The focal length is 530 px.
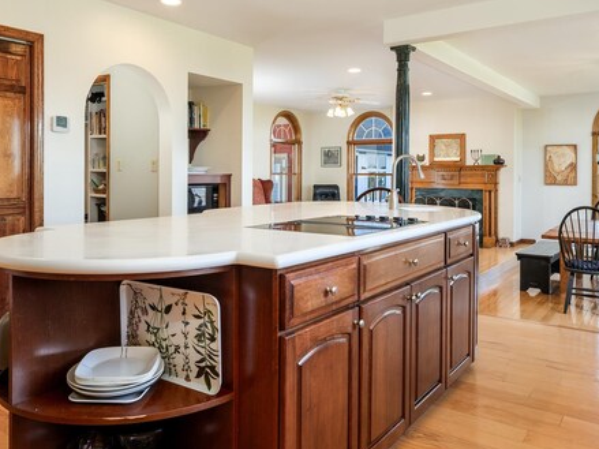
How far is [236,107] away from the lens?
5.27 meters

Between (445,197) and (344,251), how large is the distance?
781 cm

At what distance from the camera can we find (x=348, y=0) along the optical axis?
393 cm

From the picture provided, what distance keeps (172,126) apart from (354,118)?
6.21 metres

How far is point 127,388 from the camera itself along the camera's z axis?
140 centimetres

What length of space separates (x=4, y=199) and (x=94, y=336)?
223 cm

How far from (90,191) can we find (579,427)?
4726 mm

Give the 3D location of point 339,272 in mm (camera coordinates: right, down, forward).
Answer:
(120, 145, 1632)

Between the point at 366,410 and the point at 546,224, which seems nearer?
the point at 366,410

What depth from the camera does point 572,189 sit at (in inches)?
330

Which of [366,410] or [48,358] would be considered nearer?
[48,358]

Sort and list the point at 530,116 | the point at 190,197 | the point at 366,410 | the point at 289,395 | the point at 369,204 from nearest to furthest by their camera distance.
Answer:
the point at 289,395, the point at 366,410, the point at 369,204, the point at 190,197, the point at 530,116

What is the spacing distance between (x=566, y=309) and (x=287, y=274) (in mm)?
3950

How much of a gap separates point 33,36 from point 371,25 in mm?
2725

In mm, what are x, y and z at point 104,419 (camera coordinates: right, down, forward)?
(-494, 492, 1328)

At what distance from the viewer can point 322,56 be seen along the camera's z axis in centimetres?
573

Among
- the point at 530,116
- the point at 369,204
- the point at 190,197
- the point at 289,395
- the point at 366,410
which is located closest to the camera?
the point at 289,395

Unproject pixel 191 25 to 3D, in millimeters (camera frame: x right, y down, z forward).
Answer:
(-948, -1751, 4517)

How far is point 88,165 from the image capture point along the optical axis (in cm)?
546

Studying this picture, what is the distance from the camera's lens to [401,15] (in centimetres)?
432

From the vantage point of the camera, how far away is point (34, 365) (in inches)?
56.3

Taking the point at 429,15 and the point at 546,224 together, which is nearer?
the point at 429,15

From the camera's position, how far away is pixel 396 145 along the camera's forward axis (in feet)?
15.9
